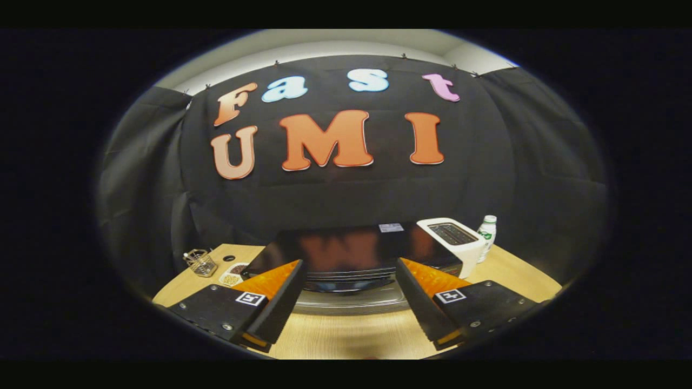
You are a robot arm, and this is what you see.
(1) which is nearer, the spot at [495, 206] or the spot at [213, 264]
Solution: spot at [213, 264]
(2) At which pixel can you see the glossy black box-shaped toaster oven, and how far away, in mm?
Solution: [351, 251], 295 millimetres
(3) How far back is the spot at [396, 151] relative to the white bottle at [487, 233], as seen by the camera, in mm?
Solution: 357
